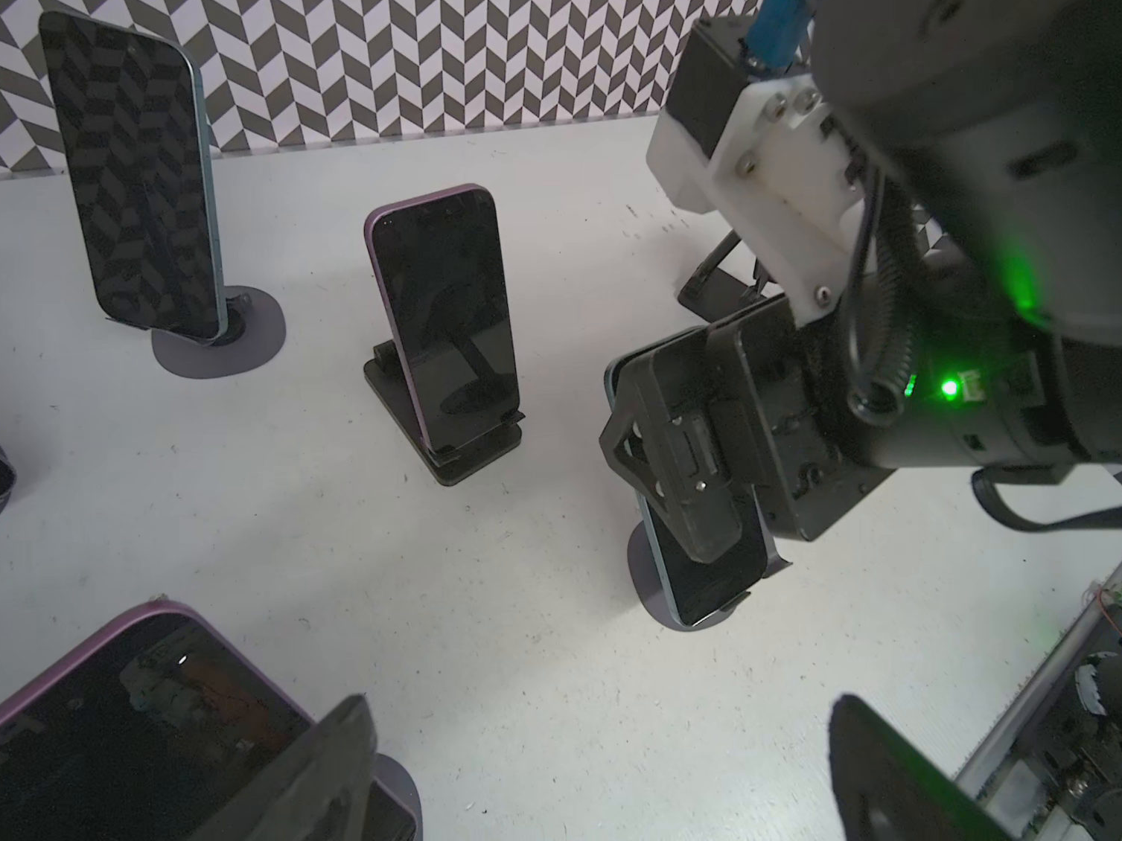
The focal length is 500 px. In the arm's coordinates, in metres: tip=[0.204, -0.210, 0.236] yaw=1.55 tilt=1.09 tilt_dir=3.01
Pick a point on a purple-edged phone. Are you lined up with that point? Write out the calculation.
Purple-edged phone: pixel (92, 737)
Going straight down, the gripper lands at: (498, 785)
Error right in the image ≈ -0.114 m
Error up in the image ≈ 0.003 m
Image right, in the arm's axes = (cos(yaw), sin(yaw)) = (cos(1.55), sin(1.55)) = (0.021, 1.000)
Image up, in the arm's axes = (-sin(yaw), cos(yaw)) = (-1.000, 0.021)
Move = error right · image right + error up · image up = -0.114 · (0.021, 1.000) + 0.003 · (-1.000, 0.021) = (-0.005, -0.114) m
Goal = tip + move = (0.204, -0.210) + (-0.005, -0.114) = (0.199, -0.324) m
Length of the move = √((-0.005)² + (-0.114)²) = 0.114 m
Lined up (within 0.02 m)? 0.114 ≥ 0.02, so no
